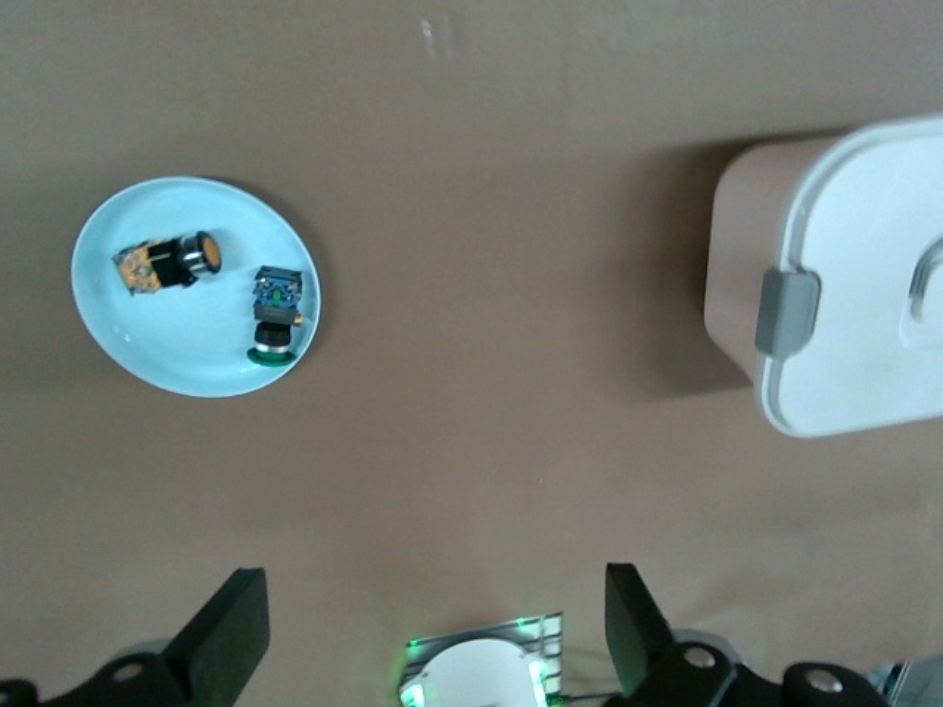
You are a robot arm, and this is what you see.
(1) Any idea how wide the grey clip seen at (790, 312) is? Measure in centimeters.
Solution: Maybe 3.7 centimeters.
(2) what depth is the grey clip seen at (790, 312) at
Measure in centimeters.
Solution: The grey clip seen at (790, 312) sits about 39.2 centimeters away.
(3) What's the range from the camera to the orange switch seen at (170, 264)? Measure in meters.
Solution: It's about 0.434 meters away.
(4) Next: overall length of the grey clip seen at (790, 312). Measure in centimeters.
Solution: Estimated 6.4 centimeters.
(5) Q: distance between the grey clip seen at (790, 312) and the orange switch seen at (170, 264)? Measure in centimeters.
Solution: It's about 45.5 centimeters.
